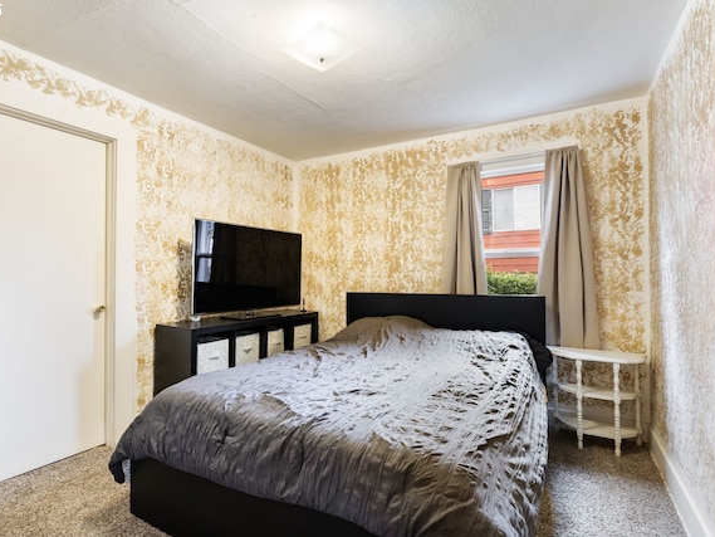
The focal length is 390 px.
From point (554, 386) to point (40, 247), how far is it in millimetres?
3753

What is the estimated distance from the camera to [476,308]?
3295 mm

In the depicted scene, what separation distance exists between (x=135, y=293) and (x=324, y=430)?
2.08 metres

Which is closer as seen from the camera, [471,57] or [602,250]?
[471,57]

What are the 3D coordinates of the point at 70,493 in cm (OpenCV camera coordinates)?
(-154, 121, 207)

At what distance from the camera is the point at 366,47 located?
87.4 inches

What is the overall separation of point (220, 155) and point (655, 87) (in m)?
3.32

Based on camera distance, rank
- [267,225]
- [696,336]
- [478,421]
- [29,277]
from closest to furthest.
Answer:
[478,421] → [696,336] → [29,277] → [267,225]

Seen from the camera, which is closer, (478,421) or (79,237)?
(478,421)

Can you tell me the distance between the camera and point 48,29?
2031mm

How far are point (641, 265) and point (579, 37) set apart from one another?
1.70 m

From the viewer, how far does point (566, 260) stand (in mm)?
3095

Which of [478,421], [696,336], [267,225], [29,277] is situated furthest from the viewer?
[267,225]

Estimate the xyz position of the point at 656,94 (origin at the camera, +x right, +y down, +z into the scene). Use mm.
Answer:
(1934, -1122, 2600)

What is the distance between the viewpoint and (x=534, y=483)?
1.32m

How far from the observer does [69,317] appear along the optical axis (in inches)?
99.8

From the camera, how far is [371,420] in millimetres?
1482

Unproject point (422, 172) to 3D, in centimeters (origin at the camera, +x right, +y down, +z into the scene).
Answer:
(62, -91, 376)

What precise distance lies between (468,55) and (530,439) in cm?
207

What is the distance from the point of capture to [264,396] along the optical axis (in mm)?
1714

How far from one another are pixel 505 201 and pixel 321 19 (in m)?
2.34

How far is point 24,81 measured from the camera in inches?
88.2

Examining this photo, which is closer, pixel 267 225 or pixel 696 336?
pixel 696 336
